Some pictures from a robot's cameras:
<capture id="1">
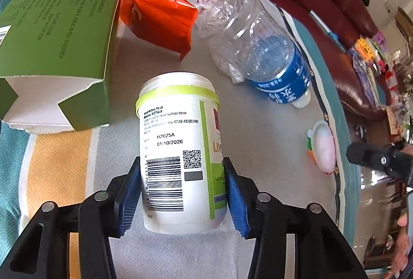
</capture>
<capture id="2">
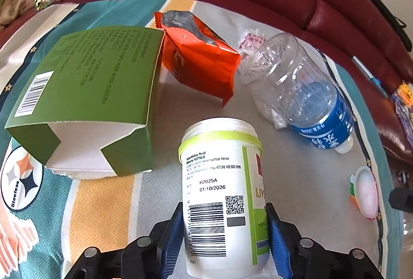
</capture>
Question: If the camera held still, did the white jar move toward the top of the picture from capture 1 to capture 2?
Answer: no

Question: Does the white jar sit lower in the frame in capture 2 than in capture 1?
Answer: yes

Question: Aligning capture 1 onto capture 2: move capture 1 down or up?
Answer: down

